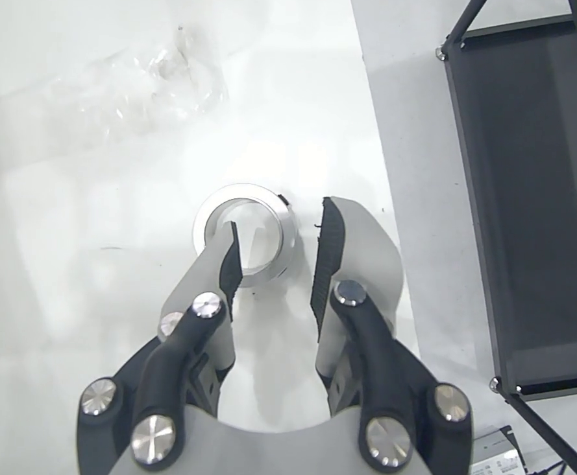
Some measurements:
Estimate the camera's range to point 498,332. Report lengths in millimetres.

655 mm

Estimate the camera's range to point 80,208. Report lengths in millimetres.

165 mm

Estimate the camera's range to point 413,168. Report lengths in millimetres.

699 mm

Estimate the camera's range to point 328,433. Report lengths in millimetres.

62 mm

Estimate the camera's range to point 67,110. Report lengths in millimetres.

161 mm

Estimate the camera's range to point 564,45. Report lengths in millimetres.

598 mm

